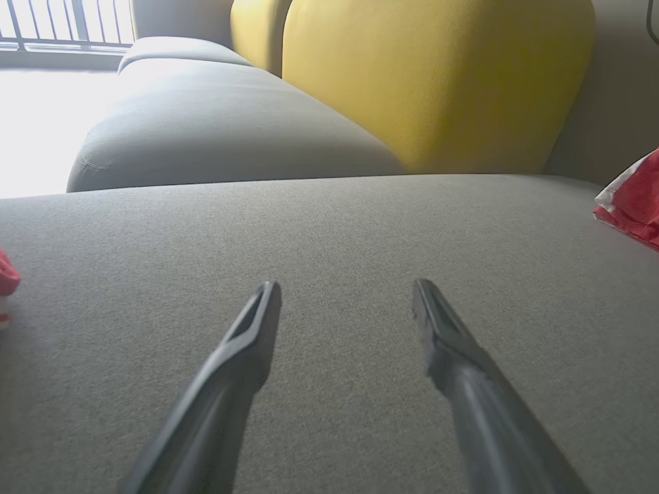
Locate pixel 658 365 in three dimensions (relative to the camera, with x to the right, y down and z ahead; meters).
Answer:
(0.211, 0.076, 0.194)

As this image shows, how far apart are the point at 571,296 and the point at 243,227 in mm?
257

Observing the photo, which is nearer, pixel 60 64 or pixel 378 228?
pixel 378 228

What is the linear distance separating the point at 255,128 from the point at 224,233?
1.298 feet

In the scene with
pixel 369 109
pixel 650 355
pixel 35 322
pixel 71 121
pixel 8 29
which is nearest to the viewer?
pixel 35 322

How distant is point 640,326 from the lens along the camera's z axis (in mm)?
222

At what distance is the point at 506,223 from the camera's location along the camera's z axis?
331 millimetres

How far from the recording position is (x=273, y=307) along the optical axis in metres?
0.10

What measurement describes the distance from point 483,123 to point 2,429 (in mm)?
712

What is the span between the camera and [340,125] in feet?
2.42

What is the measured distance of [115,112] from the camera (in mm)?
624

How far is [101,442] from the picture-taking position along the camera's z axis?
0.13 meters

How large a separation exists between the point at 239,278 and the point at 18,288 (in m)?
0.12

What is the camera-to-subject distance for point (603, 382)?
7.01 inches

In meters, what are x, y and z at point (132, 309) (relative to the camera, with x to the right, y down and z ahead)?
(-0.107, 0.034, 0.185)

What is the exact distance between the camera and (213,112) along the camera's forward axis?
0.64m

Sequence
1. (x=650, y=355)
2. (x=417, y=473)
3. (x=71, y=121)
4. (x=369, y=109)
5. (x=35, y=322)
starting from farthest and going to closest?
(x=71, y=121), (x=369, y=109), (x=650, y=355), (x=35, y=322), (x=417, y=473)

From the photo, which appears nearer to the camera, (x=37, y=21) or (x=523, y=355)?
(x=523, y=355)

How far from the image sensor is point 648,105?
561 millimetres

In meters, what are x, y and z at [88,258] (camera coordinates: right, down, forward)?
(-0.154, 0.007, 0.219)

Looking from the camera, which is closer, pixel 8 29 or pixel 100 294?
pixel 100 294

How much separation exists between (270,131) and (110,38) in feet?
11.56

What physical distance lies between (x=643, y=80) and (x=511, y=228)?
52.9 centimetres
